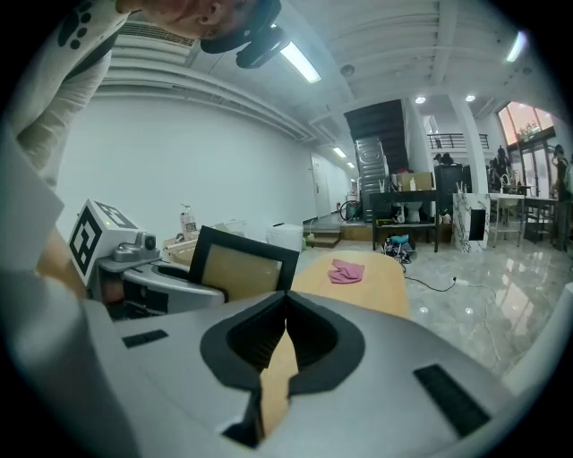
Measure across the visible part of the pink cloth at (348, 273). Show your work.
Real size ~ 15.3 cm
Edge pixels: (330, 270), (363, 277)
Size in the image = sqrt((363 - 330)**2 + (277 - 270)**2) = 34 px
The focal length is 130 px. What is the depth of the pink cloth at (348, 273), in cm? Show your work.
Distance from the camera = focal length * real size / size in the image = 130 * 15.3 / 34 = 58.5 cm
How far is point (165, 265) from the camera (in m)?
0.128
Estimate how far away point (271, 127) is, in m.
2.468
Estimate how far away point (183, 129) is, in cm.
122.8
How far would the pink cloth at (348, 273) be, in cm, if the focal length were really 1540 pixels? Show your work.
Distance from the camera = focal length * real size / size in the image = 1540 * 15.3 / 34 = 693.0 cm
